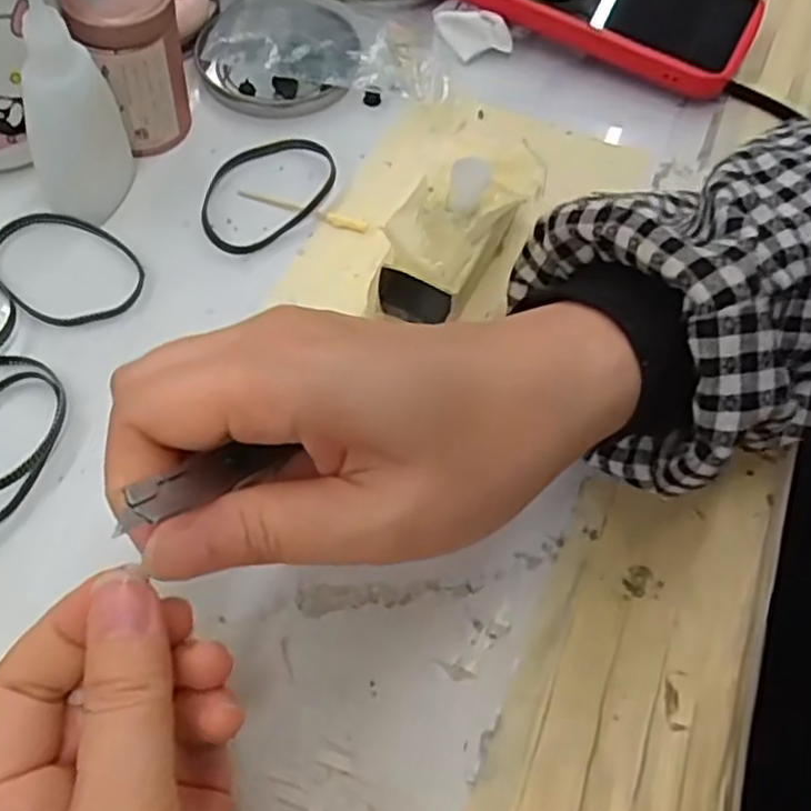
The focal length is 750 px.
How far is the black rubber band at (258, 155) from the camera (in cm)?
32.4
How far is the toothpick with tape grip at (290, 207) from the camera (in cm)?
32.1
